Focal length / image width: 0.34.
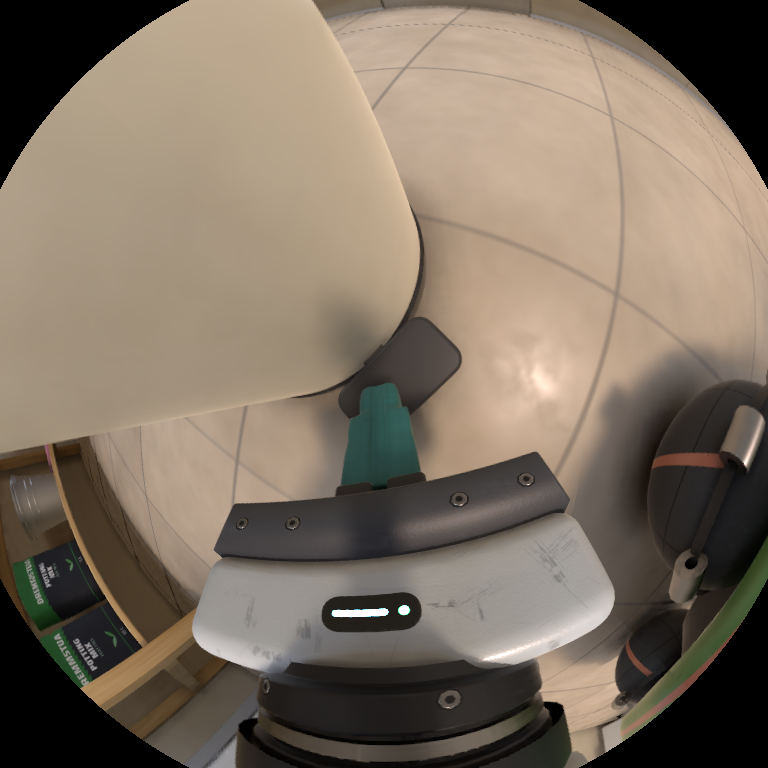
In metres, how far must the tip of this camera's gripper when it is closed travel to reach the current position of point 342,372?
0.05

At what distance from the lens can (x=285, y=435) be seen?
26.4 cm

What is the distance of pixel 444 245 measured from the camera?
0.681ft

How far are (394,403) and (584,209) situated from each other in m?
0.27

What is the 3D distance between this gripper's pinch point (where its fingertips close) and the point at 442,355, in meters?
0.06

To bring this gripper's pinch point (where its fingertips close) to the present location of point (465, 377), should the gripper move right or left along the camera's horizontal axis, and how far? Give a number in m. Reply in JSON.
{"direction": "right", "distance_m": 0.069}

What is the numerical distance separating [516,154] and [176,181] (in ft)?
1.04

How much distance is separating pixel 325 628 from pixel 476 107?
0.44 m

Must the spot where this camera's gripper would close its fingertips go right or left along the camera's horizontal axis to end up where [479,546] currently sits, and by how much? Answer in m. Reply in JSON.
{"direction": "right", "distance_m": 0.020}

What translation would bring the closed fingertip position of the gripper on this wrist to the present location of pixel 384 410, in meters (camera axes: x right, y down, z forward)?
(0.001, -0.001, -0.034)

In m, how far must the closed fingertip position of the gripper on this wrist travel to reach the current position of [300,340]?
0.07

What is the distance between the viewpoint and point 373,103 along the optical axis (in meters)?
0.21

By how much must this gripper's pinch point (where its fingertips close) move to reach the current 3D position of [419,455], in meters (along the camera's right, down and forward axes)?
(0.032, 0.052, 0.073)

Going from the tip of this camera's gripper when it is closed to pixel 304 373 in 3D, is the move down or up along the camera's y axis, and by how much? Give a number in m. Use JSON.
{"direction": "up", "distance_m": 0.018}

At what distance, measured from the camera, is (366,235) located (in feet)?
0.30

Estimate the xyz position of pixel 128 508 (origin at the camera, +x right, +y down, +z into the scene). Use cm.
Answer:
(-86.9, 42.4, 49.7)

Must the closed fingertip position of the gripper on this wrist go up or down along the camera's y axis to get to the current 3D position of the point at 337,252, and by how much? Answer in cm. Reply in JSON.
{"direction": "up", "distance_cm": 5.8}

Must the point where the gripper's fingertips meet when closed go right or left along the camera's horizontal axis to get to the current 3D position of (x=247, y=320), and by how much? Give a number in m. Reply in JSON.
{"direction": "left", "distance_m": 0.039}

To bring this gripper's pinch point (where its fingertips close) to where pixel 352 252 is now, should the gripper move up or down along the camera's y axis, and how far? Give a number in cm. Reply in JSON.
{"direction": "up", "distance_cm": 6.3}

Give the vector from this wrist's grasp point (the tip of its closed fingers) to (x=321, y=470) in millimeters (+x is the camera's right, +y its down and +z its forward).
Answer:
(-65, 77, 101)
